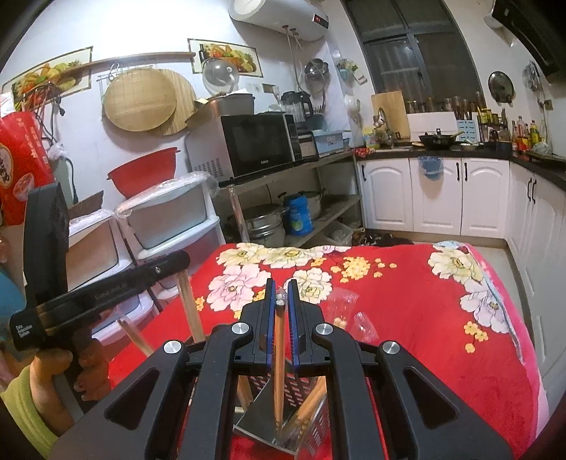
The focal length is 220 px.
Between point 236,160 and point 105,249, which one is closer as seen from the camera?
point 105,249

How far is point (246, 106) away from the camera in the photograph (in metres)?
0.804

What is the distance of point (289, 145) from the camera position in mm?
1027

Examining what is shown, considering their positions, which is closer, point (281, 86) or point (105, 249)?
point (105, 249)

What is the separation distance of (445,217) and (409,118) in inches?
38.84

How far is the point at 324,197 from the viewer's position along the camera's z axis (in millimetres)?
1687

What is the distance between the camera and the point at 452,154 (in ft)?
3.450

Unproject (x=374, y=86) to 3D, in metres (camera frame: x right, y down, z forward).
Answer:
(0.904, -1.416, 1.619)

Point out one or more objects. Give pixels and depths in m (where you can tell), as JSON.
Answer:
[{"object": "red floral cloth", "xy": [406, 311], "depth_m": 0.308}, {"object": "perforated metal holder", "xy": [283, 417]}]

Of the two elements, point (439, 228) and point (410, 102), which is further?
point (410, 102)

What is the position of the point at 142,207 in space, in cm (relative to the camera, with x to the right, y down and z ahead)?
(-41.2, -7.6, 55.1)

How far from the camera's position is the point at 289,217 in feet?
3.572

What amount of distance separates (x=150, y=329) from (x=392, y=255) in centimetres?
60.0

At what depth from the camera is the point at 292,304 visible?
98 mm

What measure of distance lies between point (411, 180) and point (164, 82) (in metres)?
1.670

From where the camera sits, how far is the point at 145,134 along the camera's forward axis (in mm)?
798

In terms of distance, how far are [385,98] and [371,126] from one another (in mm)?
329

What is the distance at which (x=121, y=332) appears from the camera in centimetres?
50.1
